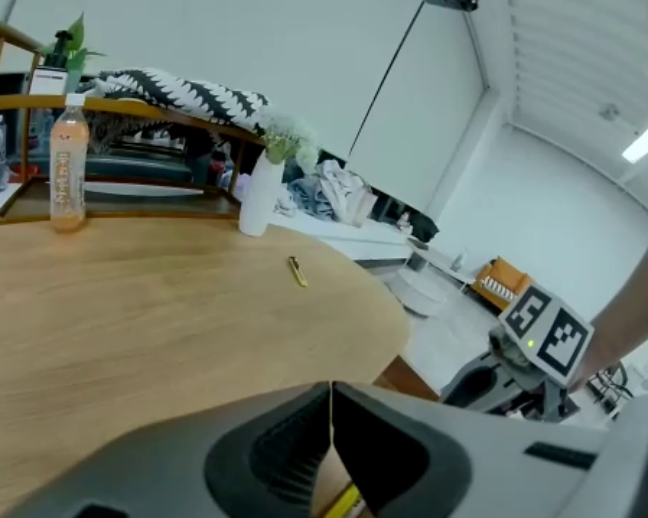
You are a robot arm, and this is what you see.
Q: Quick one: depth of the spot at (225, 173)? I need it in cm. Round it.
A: 86cm
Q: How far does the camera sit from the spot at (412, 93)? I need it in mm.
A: 1386mm
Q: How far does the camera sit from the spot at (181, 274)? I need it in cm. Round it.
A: 30cm
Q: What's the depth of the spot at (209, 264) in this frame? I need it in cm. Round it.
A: 35cm
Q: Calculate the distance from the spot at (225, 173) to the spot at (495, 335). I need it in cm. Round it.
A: 100cm
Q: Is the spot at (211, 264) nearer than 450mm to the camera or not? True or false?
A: True
